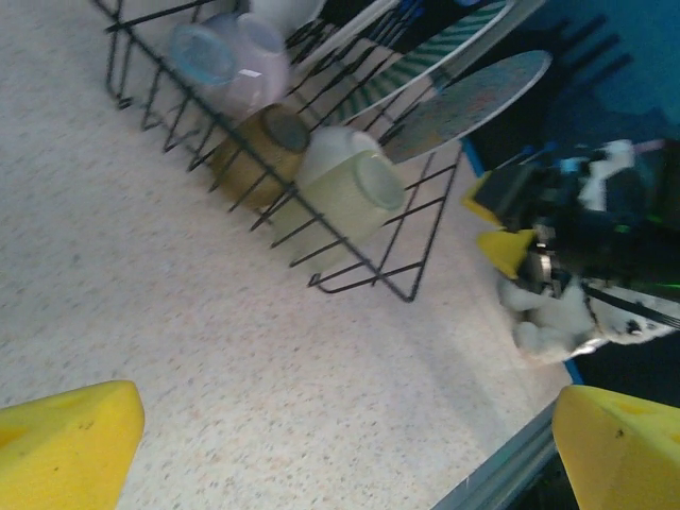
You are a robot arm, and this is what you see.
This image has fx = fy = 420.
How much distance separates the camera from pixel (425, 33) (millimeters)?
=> 809
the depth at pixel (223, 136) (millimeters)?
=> 442
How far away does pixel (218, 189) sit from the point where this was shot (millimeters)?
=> 408
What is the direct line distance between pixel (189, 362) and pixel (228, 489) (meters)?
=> 0.097
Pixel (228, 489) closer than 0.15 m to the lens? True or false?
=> false
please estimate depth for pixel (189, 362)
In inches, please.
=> 12.7
